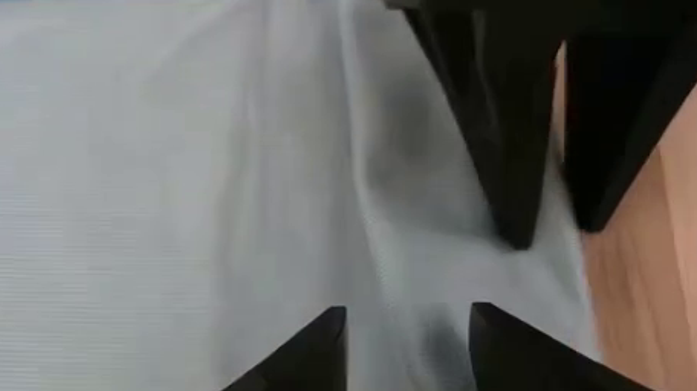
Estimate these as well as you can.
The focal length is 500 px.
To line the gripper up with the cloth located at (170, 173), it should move 7.0 cm to the left and 2.2 cm up.
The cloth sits 15.4 cm from the camera.
